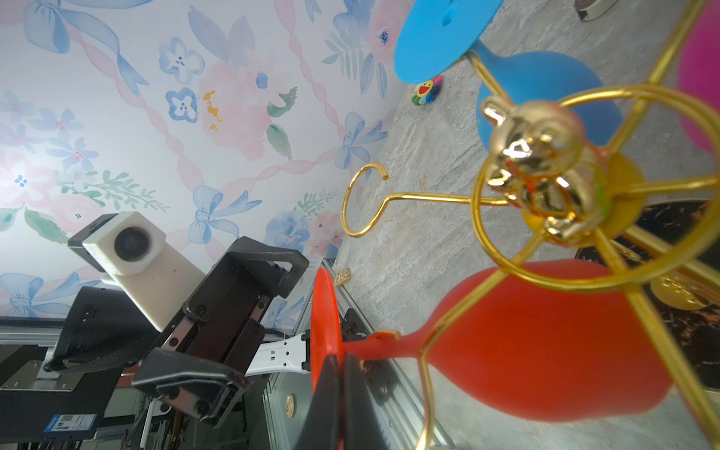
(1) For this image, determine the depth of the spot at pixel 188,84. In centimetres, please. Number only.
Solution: 49.5
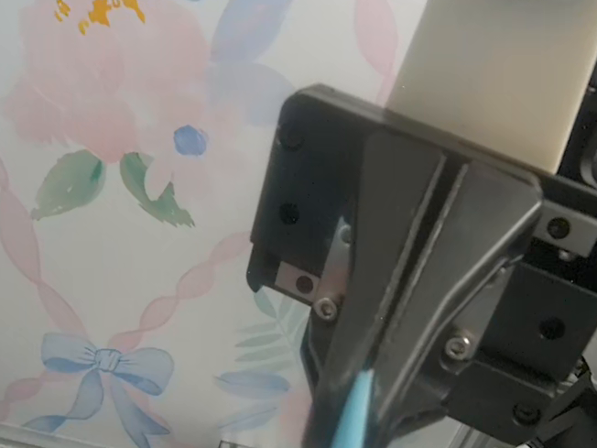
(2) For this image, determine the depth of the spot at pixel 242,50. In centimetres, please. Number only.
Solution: 55.4
